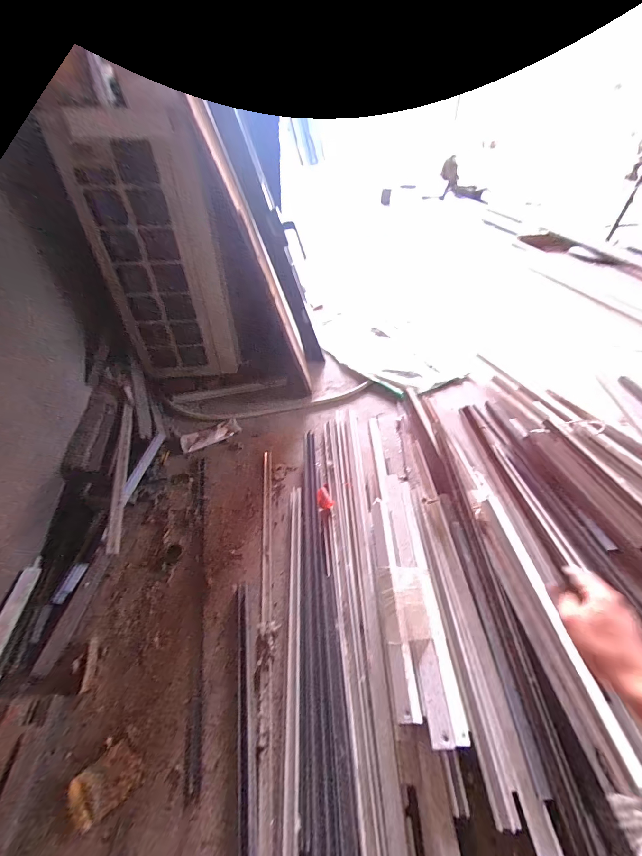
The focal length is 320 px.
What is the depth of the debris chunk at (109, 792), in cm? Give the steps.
Opposite edges: (70, 821), (140, 757)
Real size ~ 14.7 cm
Apparent size = sqrt((140 - 70)**2 + (821 - 757)**2) = 95 px
Depth = focal length * real size / apparent size = 320 * 14.7 / 95 = 49.5 cm
